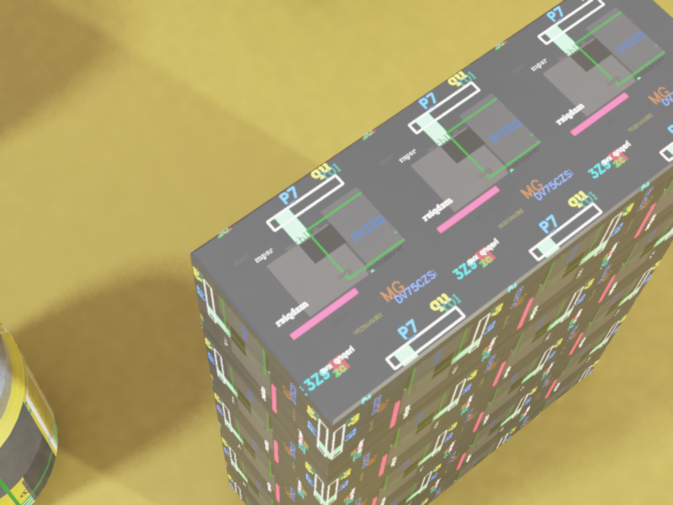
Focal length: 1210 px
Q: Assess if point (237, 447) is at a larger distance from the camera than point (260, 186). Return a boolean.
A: False
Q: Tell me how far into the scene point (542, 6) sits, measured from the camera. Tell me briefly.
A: Approximately 65.4 cm.
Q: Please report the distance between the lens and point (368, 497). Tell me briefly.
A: Depth: 42.0 cm.
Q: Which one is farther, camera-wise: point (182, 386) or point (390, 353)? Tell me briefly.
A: Point (182, 386), it's more distant.
